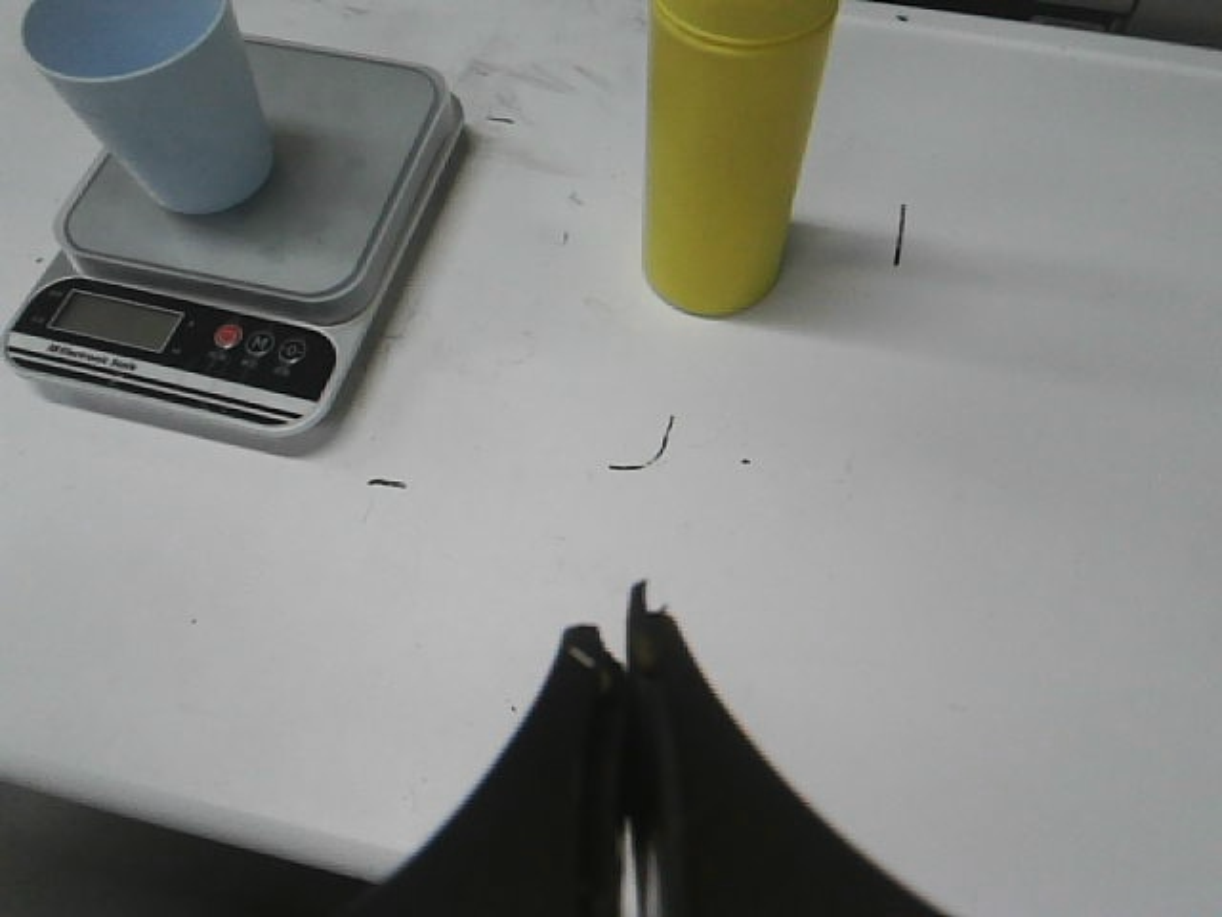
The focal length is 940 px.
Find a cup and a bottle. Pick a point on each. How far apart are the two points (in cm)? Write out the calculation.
Cup: pixel (155, 71), depth ≈ 33.3 cm
Bottle: pixel (736, 65), depth ≈ 30.5 cm
Offset in the image plane ≈ 20.0 cm
Depth offset = 33.3 - 30.5 = 2.8 cm
Straight-line distance = √(offset in the image plane² + depth offset²) = √(20.0² + 2.8²) = 20.2 cm
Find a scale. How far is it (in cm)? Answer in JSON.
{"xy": [222, 325], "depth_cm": 40.1}
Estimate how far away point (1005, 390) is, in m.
0.405
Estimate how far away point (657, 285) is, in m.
0.425
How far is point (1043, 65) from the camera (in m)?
0.502
